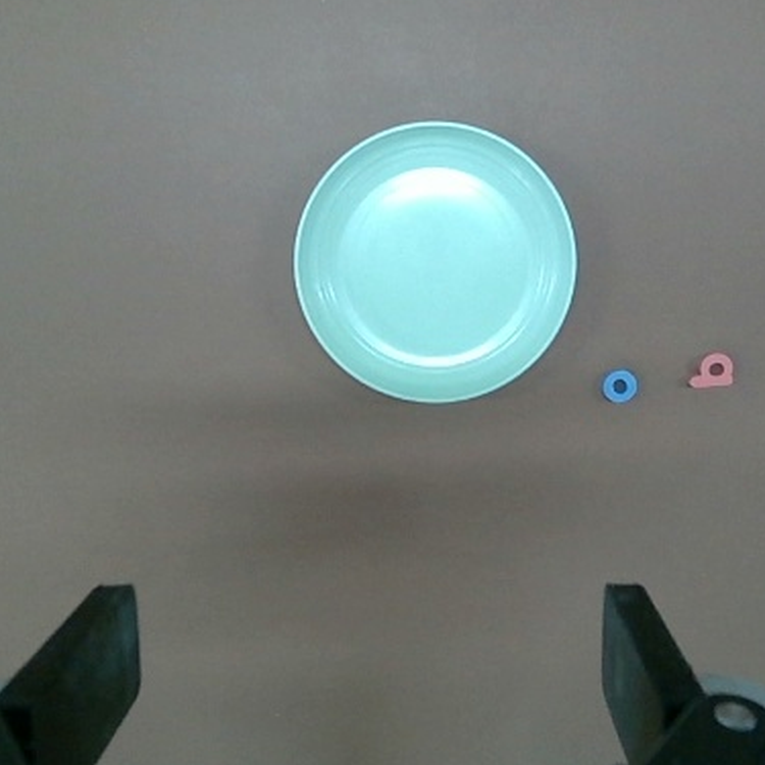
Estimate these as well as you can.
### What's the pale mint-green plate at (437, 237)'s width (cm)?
Around 19.6cm

